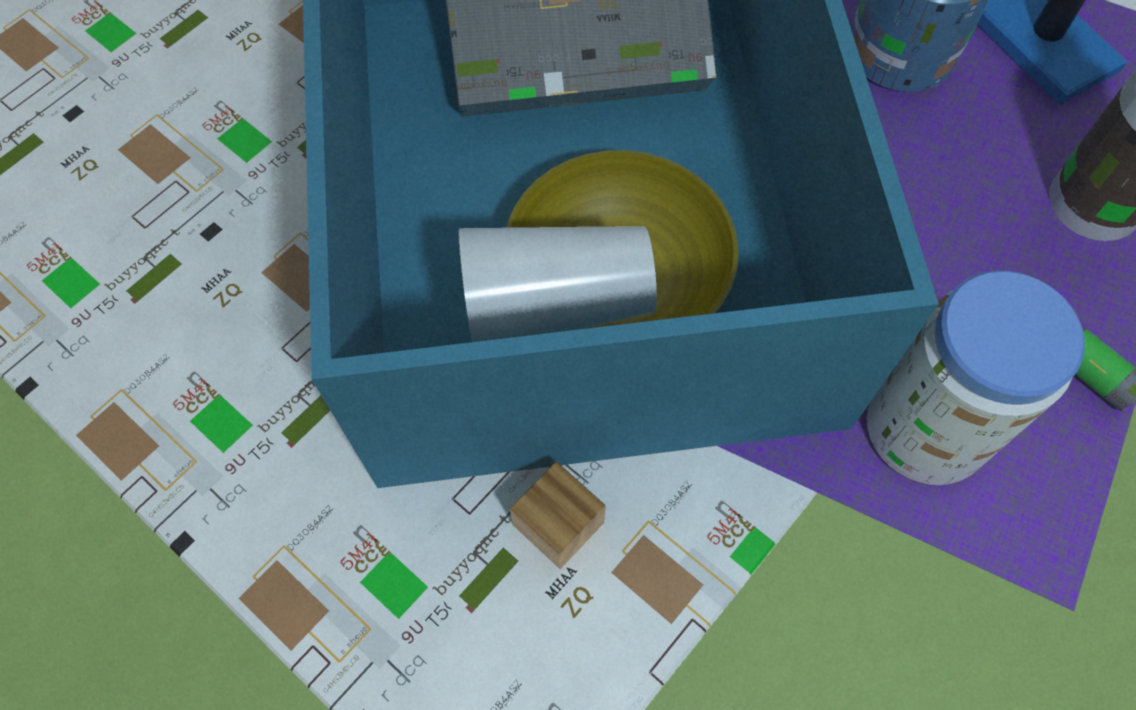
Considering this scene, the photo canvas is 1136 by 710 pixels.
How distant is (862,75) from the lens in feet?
1.778

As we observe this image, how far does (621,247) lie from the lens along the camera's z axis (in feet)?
1.883

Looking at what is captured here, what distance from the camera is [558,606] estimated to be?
594mm

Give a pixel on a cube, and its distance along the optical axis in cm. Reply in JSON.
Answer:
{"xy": [558, 515], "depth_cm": 57.7}

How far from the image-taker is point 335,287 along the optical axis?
508 mm

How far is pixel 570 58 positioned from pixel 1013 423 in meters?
0.380

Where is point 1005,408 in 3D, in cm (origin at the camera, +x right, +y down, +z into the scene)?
(22.1, 2.7, 50.9)

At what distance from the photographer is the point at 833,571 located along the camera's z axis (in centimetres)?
144.6

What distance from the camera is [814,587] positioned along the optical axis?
1.436m

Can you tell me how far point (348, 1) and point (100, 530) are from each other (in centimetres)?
107.6

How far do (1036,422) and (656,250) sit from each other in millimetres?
267

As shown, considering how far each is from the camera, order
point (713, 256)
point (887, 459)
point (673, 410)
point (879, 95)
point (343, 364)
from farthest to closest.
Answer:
1. point (879, 95)
2. point (713, 256)
3. point (887, 459)
4. point (673, 410)
5. point (343, 364)

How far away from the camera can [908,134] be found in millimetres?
733

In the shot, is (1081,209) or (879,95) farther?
(879,95)

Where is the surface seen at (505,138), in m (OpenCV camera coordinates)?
(-0.045, -0.157, 0.731)

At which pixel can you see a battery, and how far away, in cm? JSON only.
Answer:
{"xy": [1108, 373], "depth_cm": 62.7}

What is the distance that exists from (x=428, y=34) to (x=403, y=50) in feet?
0.078

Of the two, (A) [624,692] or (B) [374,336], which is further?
(B) [374,336]

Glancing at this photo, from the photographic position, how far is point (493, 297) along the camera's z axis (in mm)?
561
